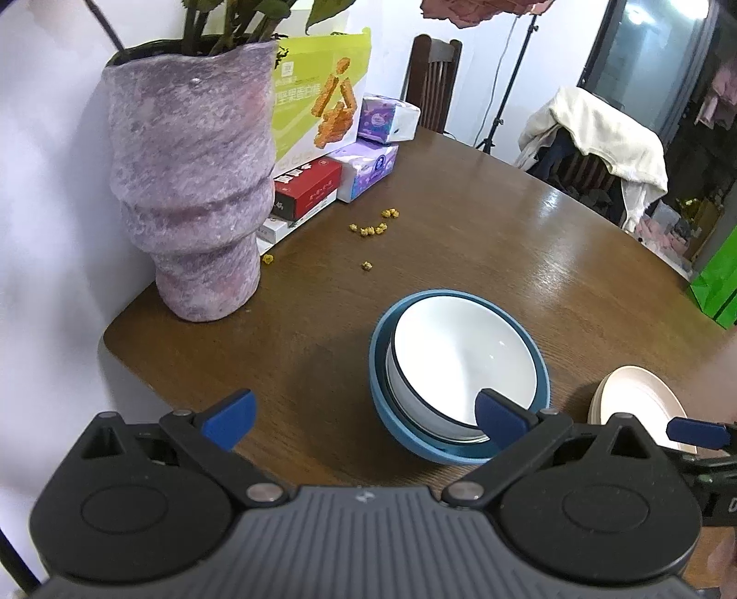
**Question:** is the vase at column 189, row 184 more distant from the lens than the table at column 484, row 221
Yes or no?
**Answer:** No

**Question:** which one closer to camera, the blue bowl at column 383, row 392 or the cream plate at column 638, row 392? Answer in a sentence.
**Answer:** Looking at the blue bowl at column 383, row 392 and the cream plate at column 638, row 392, the camera sits closer to the blue bowl.

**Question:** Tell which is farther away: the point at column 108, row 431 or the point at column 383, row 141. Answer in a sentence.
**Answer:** Comparing how far the point at column 108, row 431 and the point at column 383, row 141 are from the camera, the farther is the point at column 383, row 141.

